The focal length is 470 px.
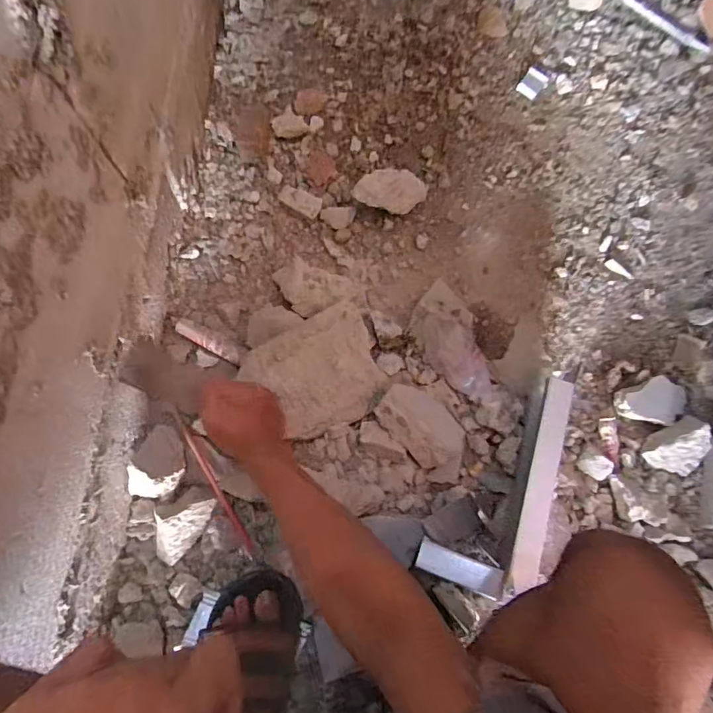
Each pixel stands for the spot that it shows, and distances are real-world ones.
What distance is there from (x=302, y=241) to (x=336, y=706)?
0.650 metres

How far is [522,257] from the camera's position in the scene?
0.762 m

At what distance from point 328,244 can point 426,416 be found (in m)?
0.307

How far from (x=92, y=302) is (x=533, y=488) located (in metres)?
0.527

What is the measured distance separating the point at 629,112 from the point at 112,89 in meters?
0.807

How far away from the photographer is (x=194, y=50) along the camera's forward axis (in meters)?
0.655

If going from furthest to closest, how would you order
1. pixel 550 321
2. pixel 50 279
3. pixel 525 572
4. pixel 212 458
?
pixel 550 321
pixel 212 458
pixel 525 572
pixel 50 279

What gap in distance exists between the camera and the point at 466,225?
30.15 inches

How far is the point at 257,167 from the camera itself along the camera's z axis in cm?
75.7

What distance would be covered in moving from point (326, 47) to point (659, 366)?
747 mm

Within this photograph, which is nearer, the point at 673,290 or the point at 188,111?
the point at 188,111

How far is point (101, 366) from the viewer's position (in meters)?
0.491

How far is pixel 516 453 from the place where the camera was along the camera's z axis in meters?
0.638

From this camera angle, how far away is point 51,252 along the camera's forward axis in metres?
0.398

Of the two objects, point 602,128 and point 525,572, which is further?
point 602,128

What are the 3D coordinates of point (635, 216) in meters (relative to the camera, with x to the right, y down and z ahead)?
(0.471, -0.235, 0.785)

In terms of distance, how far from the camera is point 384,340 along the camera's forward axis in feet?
2.195

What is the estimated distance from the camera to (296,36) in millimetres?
795

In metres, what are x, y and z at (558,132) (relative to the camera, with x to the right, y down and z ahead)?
(0.350, -0.384, 0.817)

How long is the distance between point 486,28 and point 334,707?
1.075 metres

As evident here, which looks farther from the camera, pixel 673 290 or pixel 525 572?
pixel 673 290

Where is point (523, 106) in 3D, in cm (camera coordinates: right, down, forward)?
(29.1, -42.8, 82.1)

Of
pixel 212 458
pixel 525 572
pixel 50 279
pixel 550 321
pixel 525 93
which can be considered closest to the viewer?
pixel 50 279
